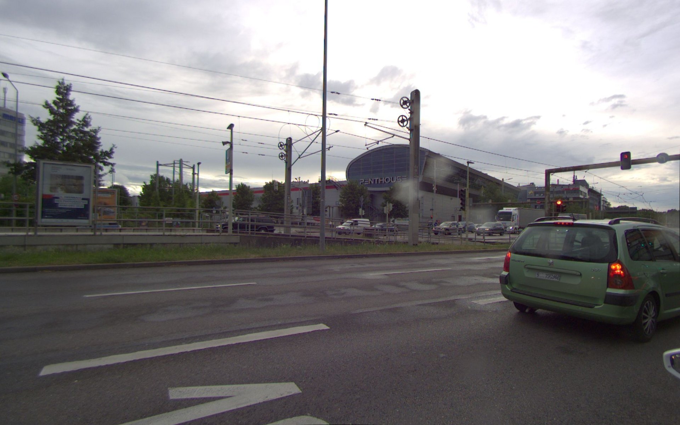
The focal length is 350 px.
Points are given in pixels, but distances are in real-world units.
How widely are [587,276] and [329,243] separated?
34.7 feet

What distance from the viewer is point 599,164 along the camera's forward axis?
904 inches

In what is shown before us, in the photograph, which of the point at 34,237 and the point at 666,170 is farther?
the point at 666,170

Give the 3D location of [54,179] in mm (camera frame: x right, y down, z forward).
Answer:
(-8718, -1046, 10556)

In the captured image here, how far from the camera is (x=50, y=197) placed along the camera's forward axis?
10.5 m

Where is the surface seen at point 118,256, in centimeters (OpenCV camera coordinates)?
(-601, 106, 934)

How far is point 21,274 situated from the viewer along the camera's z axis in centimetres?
747

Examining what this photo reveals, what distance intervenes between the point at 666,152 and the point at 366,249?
19.7 metres

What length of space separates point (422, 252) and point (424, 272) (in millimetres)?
5302

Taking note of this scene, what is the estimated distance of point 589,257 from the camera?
428cm

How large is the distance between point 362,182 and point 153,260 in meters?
63.9

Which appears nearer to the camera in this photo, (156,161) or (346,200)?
(156,161)

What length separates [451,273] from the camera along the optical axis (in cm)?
921

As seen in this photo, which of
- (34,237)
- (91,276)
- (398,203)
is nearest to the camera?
(91,276)

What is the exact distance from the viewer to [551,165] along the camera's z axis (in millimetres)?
25541

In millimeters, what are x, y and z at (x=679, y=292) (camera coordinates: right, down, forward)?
(4998, 1097, 5180)

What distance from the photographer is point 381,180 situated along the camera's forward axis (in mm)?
79203

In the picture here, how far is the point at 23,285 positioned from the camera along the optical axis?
6400mm

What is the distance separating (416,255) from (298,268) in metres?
5.60

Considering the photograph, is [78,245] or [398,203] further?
[398,203]

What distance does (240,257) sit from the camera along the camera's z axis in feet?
35.5

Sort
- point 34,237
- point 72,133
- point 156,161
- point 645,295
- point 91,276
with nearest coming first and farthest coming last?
point 645,295, point 91,276, point 34,237, point 72,133, point 156,161

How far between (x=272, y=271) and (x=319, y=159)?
5.67m
